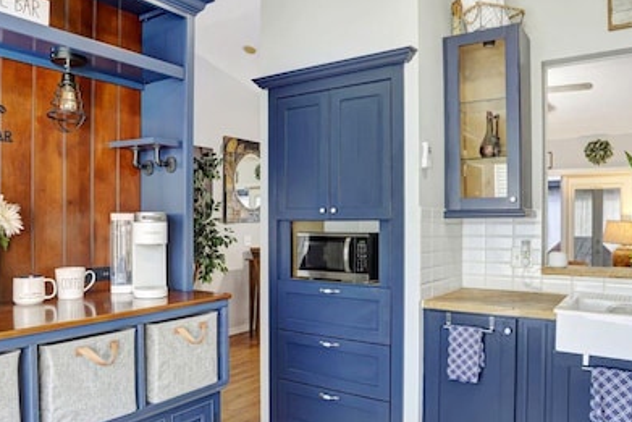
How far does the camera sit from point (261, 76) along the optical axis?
3.32 m

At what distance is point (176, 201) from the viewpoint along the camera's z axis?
222 cm

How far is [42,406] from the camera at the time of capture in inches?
60.0

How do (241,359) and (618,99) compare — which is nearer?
(618,99)

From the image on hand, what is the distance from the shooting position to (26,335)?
4.84 feet

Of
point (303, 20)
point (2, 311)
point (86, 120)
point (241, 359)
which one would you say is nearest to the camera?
point (2, 311)

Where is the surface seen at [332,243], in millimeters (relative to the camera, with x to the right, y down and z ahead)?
(88, 183, 3114)

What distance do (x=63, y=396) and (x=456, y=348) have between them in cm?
183

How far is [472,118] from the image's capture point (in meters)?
3.08

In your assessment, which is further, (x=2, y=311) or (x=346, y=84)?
(x=346, y=84)

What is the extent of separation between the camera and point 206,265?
4.60 m

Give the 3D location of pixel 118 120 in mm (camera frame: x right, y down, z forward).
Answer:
(-822, -376, 2253)

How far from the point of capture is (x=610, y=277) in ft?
9.62

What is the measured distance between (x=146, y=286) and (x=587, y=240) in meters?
2.31

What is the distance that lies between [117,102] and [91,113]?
0.43 ft

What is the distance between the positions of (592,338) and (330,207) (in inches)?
55.3

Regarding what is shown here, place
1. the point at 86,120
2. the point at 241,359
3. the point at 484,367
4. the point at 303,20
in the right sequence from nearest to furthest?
the point at 86,120
the point at 484,367
the point at 303,20
the point at 241,359

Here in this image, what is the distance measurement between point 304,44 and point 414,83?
2.51ft

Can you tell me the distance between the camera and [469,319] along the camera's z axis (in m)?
2.73

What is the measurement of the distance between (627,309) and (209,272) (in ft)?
10.1

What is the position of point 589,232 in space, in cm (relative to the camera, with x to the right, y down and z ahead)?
(146, 11, 302)

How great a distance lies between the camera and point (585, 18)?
297 cm

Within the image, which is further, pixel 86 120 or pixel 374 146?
pixel 374 146
